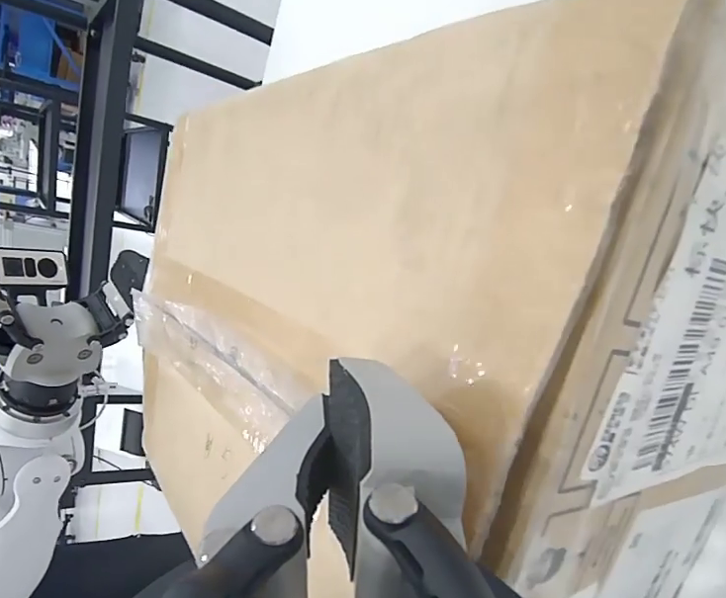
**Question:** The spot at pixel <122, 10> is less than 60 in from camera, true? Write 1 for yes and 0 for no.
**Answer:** 1

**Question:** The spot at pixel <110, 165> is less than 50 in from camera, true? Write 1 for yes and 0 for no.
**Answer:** 1

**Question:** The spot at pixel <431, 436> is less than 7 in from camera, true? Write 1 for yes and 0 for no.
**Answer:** 1

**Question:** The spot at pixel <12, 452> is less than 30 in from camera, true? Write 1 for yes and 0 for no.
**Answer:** 1

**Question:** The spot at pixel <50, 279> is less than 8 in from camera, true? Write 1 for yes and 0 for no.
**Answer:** 0

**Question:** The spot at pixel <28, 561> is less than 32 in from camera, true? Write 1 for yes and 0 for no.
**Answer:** 1

